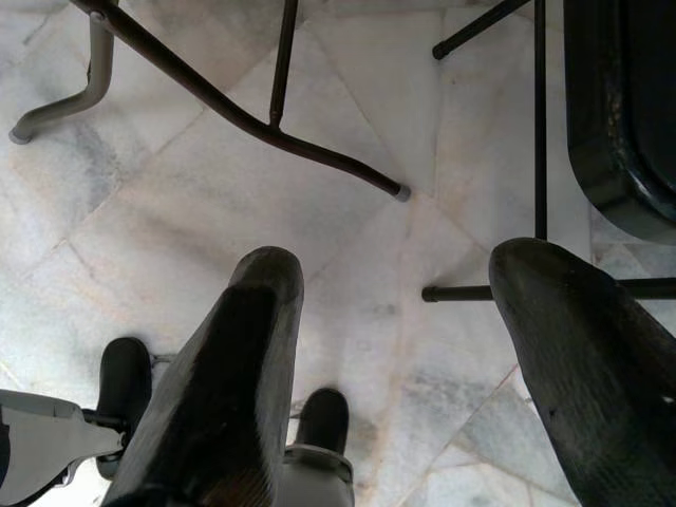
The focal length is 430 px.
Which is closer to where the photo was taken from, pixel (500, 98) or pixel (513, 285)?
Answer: Pixel (513, 285)
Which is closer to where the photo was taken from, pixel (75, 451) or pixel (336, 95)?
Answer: Pixel (75, 451)
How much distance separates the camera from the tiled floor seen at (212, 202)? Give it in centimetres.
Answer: About 67.0 cm
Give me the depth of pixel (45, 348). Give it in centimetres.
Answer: About 63.3 cm
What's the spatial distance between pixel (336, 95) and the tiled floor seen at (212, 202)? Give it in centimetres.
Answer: About 26.6 cm
